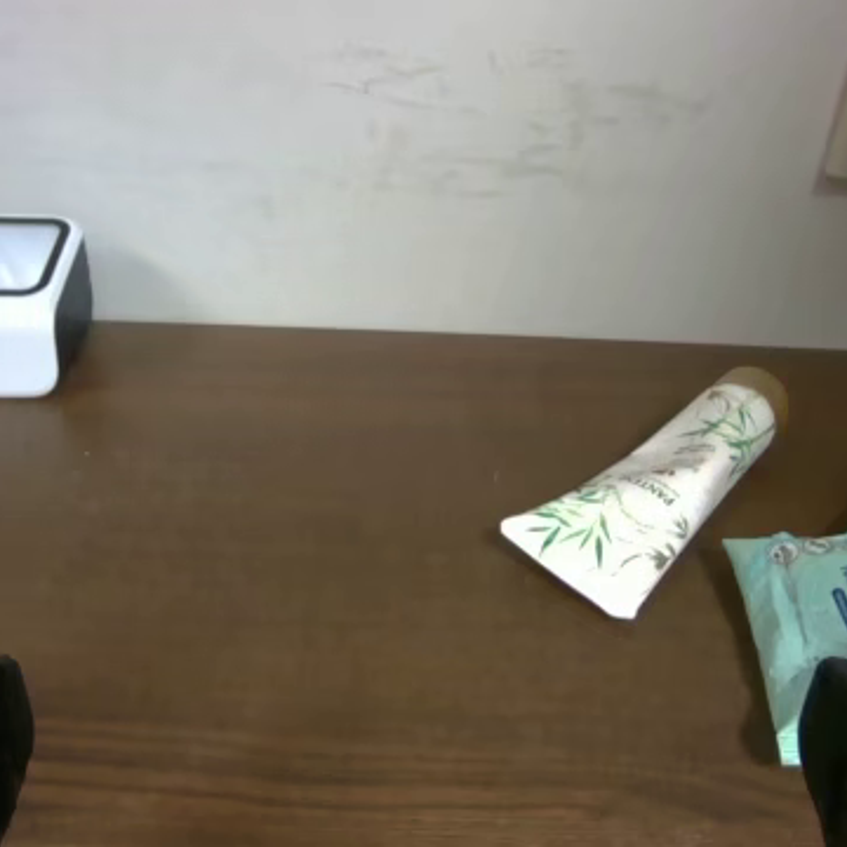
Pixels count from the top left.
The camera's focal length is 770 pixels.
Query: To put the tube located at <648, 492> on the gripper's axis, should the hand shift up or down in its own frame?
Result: The gripper should go down.
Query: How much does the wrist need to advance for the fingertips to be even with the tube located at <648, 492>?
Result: The tube located at <648, 492> is 10.4 in ahead.
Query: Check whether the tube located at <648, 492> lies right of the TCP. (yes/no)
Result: yes
